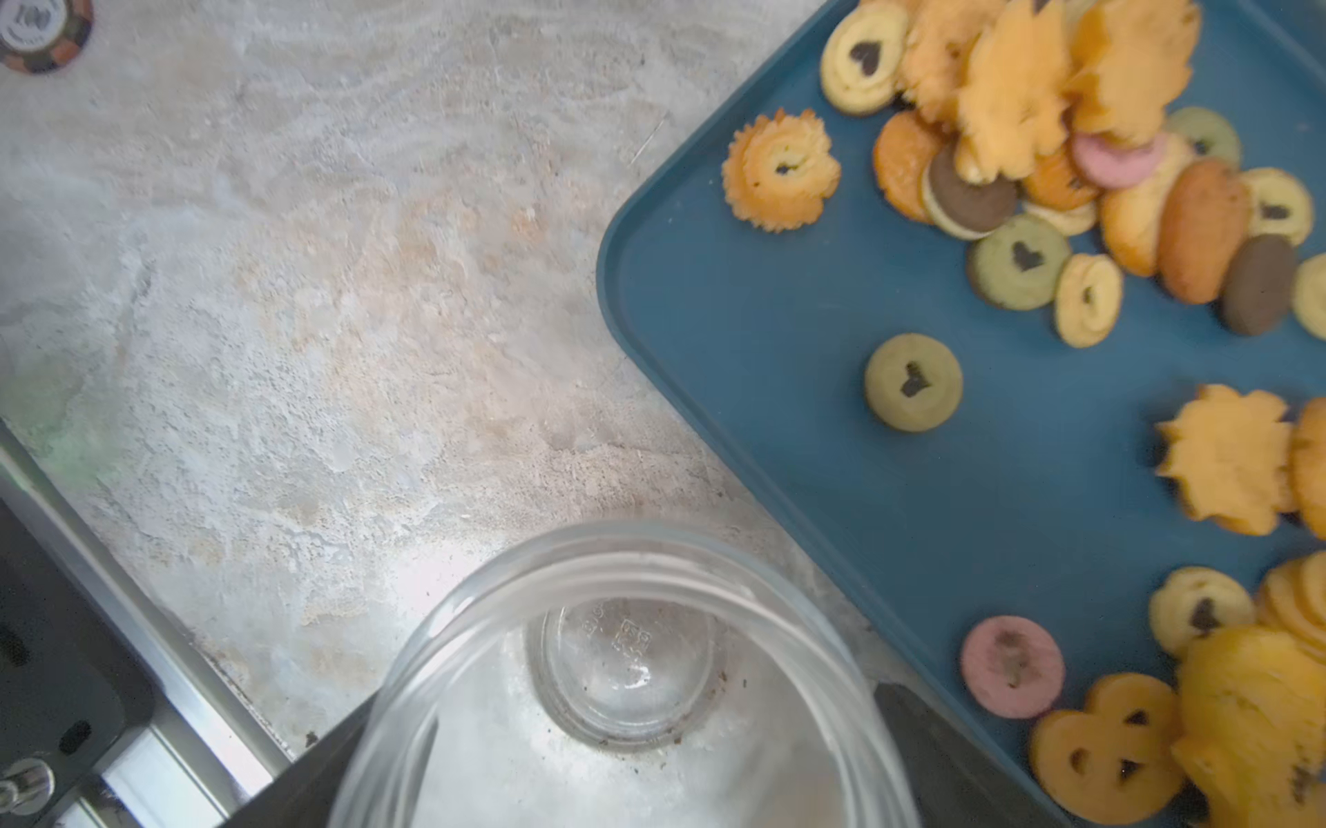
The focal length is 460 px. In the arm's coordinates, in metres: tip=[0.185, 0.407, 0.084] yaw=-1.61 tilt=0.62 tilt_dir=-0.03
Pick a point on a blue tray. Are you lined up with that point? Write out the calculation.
Blue tray: pixel (1015, 510)
Where the gripper would land if lowered vertically: (645, 629)
Error right in the image ~ 0.129 m
Error up in the image ~ 0.039 m
Image right, in the arm's axes = (cos(yaw), sin(yaw)) = (cos(-1.61), sin(-1.61)) = (-0.039, -0.999)
Image up, in the arm's axes = (-sin(yaw), cos(yaw)) = (0.999, -0.039)
Move = error right * image right + error up * image up = 0.129 * (-0.039, -0.999) + 0.039 * (0.999, -0.039) = (0.034, -0.130) m
Target = tip + move = (0.185, 0.407) + (0.034, -0.130) = (0.219, 0.277) m
Distance to move = sqrt(0.034**2 + (-0.130)**2) = 0.134 m
Lined up (within 0.02 m)? 0.134 >= 0.02, so no
